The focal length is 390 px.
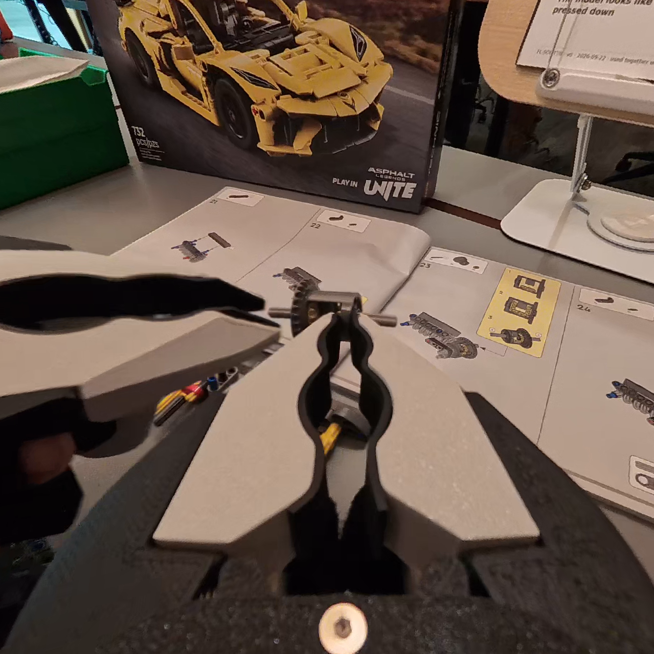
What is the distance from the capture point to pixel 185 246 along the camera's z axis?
0.396 m

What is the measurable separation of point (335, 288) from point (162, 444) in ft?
0.817

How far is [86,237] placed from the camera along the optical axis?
420 millimetres

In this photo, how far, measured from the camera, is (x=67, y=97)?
1.539 ft

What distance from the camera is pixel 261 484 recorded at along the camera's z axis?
71 millimetres

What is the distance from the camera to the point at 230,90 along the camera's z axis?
44.2cm

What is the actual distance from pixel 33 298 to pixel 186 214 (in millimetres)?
343

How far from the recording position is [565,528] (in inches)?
2.37

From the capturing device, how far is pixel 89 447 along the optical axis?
12.7 cm

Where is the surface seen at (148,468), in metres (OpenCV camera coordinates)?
(-0.034, 0.028, 0.076)

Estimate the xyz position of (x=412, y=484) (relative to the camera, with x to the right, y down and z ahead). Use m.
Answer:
(0.016, 0.030, 0.070)

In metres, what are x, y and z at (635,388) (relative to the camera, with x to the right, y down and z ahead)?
(0.203, 0.042, 0.244)

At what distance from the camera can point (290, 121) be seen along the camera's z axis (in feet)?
1.418

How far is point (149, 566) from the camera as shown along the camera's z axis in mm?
59
